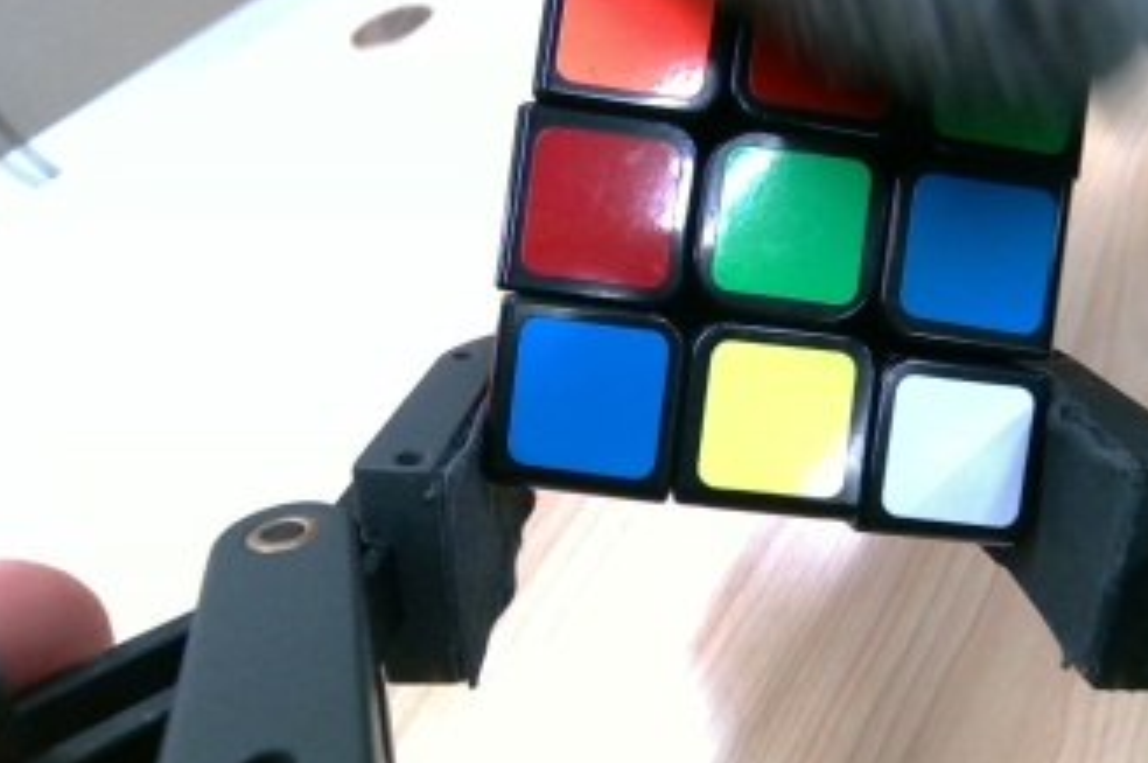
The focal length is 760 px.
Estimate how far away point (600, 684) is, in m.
0.16
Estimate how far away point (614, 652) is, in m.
0.17
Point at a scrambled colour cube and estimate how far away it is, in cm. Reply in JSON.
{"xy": [792, 232], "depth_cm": 8.2}
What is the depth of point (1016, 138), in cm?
8.1
